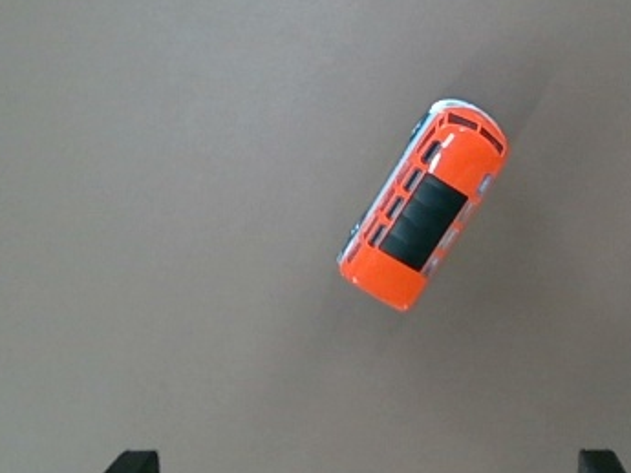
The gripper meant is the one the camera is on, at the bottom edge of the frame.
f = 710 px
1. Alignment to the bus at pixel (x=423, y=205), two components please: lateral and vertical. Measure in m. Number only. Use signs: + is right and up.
+0.014, +0.038
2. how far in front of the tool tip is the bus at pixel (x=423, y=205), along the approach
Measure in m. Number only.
0.220
